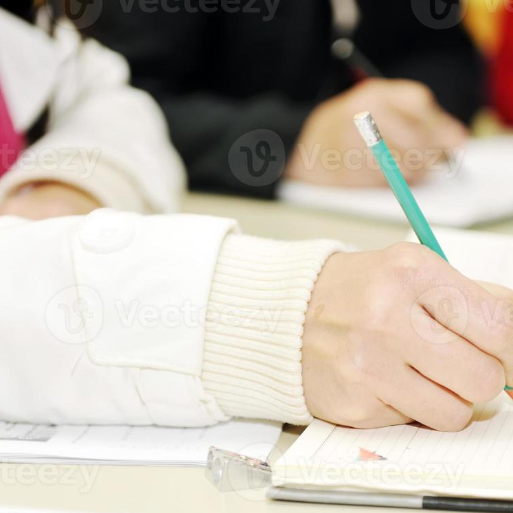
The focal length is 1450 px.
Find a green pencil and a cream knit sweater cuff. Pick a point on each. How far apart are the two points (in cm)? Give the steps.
Green pencil: at (406, 199), depth ≈ 70.6 cm
Cream knit sweater cuff: at (261, 325), depth ≈ 68.2 cm
Difference across the image ≈ 9.3 cm
Depth difference = 70.6 − 68.2 = 2.4 cm
Distance = √(difference across the image² + depth difference²) = √(9.3² + 2.4²) = 9.6 cm
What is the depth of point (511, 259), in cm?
82.0
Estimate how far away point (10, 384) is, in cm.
69.7
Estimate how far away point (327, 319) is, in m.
0.670
